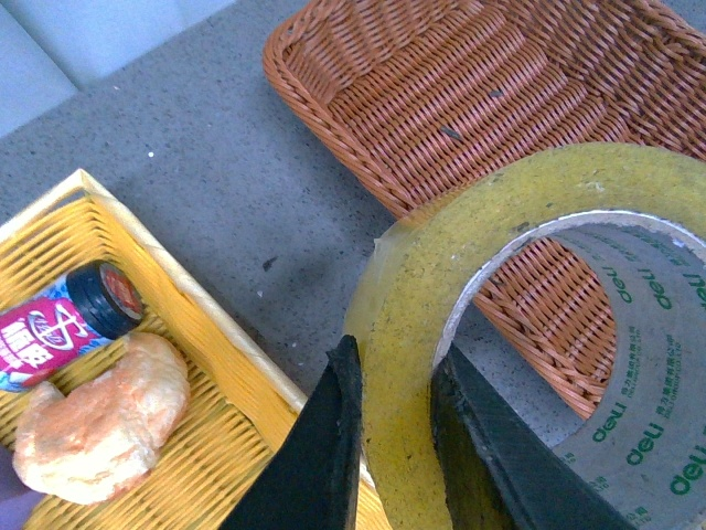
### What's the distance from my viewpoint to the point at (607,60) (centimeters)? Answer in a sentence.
From where the picture was taken, the point at (607,60) is about 32.5 centimeters away.

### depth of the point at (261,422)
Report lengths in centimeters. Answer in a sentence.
The range from the camera to the point at (261,422) is 25.6 centimeters.

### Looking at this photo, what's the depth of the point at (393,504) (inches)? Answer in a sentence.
From where the picture was taken, the point at (393,504) is about 3.5 inches away.

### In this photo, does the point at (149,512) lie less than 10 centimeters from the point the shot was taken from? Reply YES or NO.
NO

